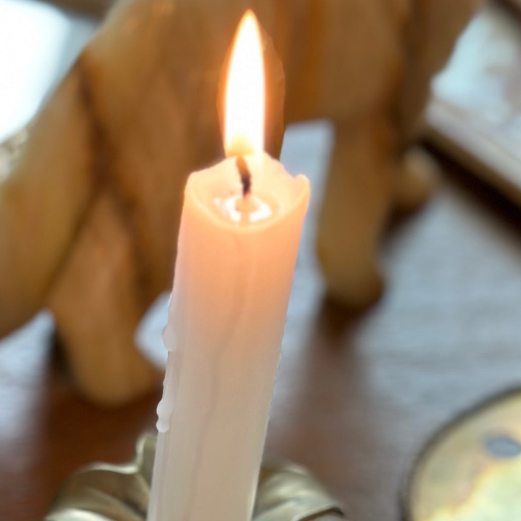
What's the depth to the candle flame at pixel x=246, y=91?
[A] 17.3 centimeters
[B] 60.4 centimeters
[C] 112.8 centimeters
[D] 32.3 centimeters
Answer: D
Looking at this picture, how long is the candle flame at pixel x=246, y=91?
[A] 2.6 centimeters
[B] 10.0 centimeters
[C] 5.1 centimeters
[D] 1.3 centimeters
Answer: A
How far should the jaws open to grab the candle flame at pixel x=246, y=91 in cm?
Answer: 0.7 centimeters.
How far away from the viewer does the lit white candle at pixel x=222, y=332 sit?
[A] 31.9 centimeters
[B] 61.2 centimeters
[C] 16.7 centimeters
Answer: A
